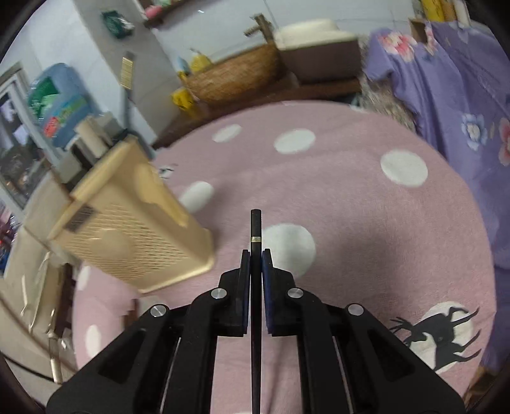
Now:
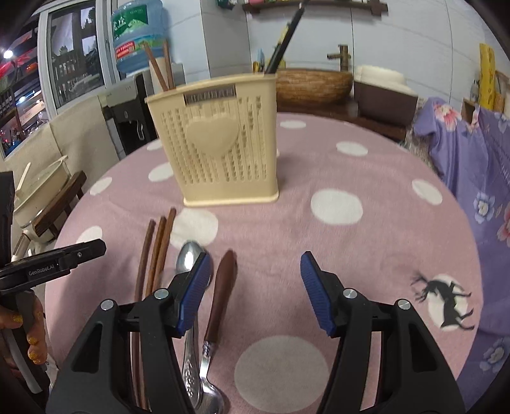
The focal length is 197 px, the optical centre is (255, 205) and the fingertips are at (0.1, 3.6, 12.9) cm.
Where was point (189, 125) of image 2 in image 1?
[91, 246]
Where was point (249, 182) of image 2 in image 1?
[175, 263]
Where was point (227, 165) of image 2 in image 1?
[143, 261]
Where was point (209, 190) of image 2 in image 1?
[149, 279]
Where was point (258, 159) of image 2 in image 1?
[163, 247]
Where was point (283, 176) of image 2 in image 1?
[216, 226]
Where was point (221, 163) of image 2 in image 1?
[137, 261]
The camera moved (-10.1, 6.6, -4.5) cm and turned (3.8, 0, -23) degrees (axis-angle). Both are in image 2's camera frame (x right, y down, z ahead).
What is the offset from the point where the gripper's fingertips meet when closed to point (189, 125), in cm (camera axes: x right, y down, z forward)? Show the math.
In image 1: (91, 246)
Lens distortion: too large to triangulate
Depth by eye: about 18.4 cm
Right of the camera: about -6.8 cm
Down from the camera: about -8.4 cm
From the fingertips = (right, down, depth) - fingertips = (-6.8, -8.4, 18.4) - (0.1, 3.6, 12.9) = (-6.9, -12.0, 5.5) cm
If I closed now, would that point be between the fingertips? no
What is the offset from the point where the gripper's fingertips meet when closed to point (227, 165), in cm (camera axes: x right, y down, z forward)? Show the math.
In image 1: (143, 261)
Lens distortion: too large to triangulate
Depth by eye: about 22.2 cm
Right of the camera = (x - centre x) * depth / focal length = (227 - 255) * 22.2 / 197 = -3.2 cm
Down from the camera = (y - centre y) * depth / focal length = (165 - 205) * 22.2 / 197 = -4.5 cm
From the fingertips = (right, down, depth) - fingertips = (-3.2, -4.5, 22.2) - (0.1, 3.6, 12.9) = (-3.3, -8.1, 9.3) cm
If I closed now, would that point be between the fingertips? no
